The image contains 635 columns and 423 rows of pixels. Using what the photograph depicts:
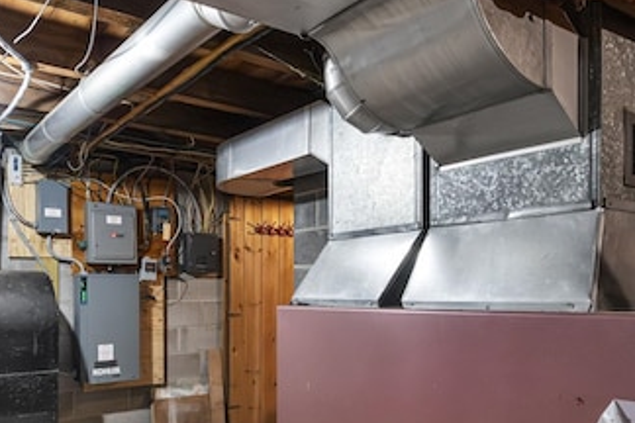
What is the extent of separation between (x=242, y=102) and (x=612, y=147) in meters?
1.78

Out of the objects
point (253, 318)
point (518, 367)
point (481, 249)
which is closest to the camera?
point (518, 367)

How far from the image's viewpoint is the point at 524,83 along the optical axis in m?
1.64

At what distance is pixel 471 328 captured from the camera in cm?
164

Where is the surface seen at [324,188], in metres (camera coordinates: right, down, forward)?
(0.02, -0.12, 3.43)

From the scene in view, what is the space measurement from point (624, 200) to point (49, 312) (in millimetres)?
2585

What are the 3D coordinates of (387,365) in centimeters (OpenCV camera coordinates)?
(22, 51, 184)

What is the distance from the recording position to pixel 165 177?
406 cm

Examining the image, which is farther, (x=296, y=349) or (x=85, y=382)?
(x=85, y=382)

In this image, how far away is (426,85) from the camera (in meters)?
1.70

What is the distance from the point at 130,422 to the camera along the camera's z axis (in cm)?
367

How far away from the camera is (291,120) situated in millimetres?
2826

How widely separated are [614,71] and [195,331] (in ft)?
10.4

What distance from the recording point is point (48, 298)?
282cm

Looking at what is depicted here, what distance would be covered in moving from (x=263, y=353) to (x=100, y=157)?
201 cm

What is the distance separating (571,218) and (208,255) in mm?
2790

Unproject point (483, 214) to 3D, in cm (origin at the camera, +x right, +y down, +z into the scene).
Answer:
(52, 2, 194)

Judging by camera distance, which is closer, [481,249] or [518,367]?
[518,367]

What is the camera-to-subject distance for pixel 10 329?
261 cm

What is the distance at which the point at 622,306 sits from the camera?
159 cm

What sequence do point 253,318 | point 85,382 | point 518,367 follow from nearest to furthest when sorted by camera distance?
1. point 518,367
2. point 85,382
3. point 253,318

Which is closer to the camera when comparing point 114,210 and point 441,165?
point 441,165

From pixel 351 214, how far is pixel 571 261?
937 millimetres
